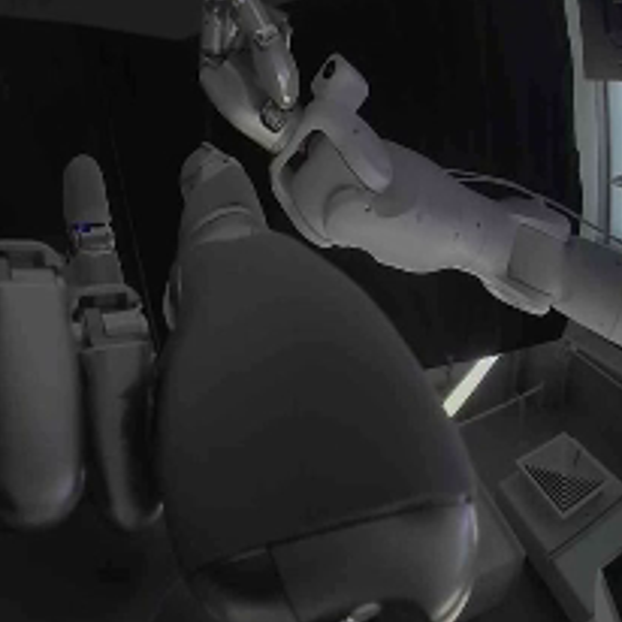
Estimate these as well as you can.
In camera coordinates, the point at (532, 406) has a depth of 110.6 inches.
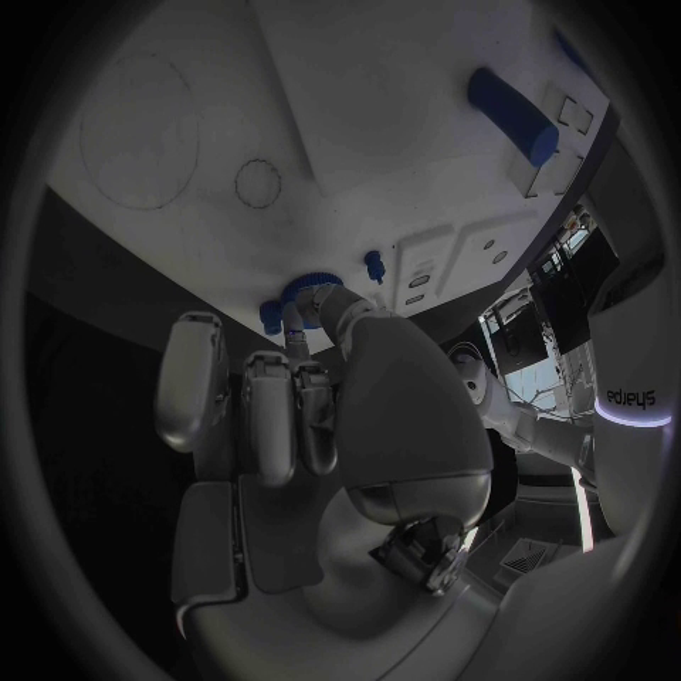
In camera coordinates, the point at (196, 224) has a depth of 3.2 inches.
